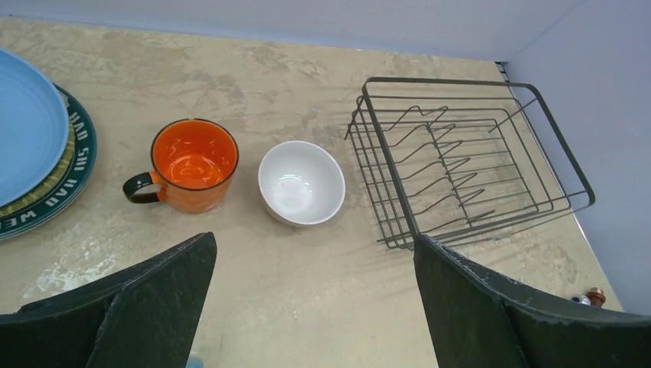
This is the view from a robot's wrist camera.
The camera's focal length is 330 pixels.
(1) Would it be wrong to say the gripper is to the left of the handle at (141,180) in the wrist camera image?
Solution: Yes.
(2) Which way should a virtual pan shift the view, left or right, so that the handle drifts toward the centre?
Solution: Left.
